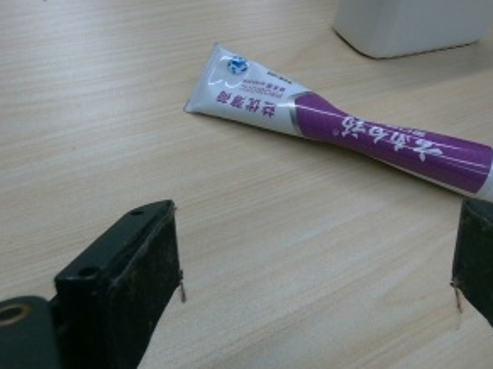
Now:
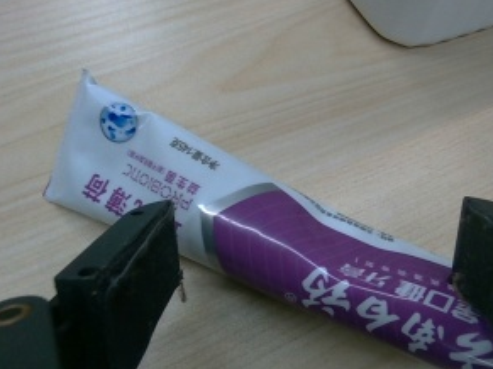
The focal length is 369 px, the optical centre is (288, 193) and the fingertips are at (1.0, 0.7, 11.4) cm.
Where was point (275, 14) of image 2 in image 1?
[298, 40]
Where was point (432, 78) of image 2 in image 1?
[392, 73]
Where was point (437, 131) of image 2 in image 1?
[397, 95]
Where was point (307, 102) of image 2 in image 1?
[324, 79]
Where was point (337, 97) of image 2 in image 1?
[340, 78]
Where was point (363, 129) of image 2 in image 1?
[357, 92]
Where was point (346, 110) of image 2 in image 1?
[346, 84]
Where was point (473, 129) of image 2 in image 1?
[417, 95]
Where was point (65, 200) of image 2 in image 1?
[202, 107]
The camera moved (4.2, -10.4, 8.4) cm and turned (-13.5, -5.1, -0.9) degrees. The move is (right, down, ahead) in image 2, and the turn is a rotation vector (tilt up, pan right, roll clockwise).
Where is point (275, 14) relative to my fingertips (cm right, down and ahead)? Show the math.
Same point in image 1: (298, 40)
Lens distortion: small
Corrected for the turn = (298, 40) rotated by (13.5, 5.1, 0.9) degrees = (339, -77)
Parallax in y = -77 - 14 = -91 px
Pixels from centre = -77 - 193 = -270 px
Depth = (focal length * move down - pixels from centre * move ahead) / parallax = (369 * (-10.4) - (-270) * 8.4) / (-91) = (-3837.6 - (-2268)) / (-91) = -1569.6 / (-91) = 17.2 cm
Right of the camera = (x - centre x) * depth / focal length = (275 - 288) * 17.2 / 369 = -0.6 cm
Down from the camera = (y - centre y) * depth / focal length = (14 - 193) * 17.2 / 369 = -8.3 cm
Offset = (right, down, depth) - fingertips = (-0.6, -8.3, 17.2) - (1.0, 0.7, 11.4) = (-1.6, -9.0, 5.8) cm
Between the fingers? no
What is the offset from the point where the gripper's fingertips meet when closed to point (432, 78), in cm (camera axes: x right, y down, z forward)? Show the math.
Same point in image 1: (392, 73)
Lens distortion: small
Corrected for the turn = (392, 73) rotated by (13.5, 5.1, 0.9) degrees = (446, -37)
Parallax in y = -37 - 78 = -115 px
Pixels from centre = -37 - 193 = -230 px
Depth = (focal length * move down - pixels from centre * move ahead) / parallax = (369 * (-10.4) - (-230) * 8.4) / (-115) = (-3837.6 - (-1932)) / (-115) = -1905.6 / (-115) = 16.6 cm
Right of the camera = (x - centre x) * depth / focal length = (432 - 288) * 16.6 / 369 = 6.5 cm
Down from the camera = (y - centre y) * depth / focal length = (78 - 193) * 16.6 / 369 = -5.2 cm
Offset = (right, down, depth) - fingertips = (6.5, -5.2, 16.6) - (1.0, 0.7, 11.4) = (5.5, -5.9, 5.2) cm
Between the fingers? no
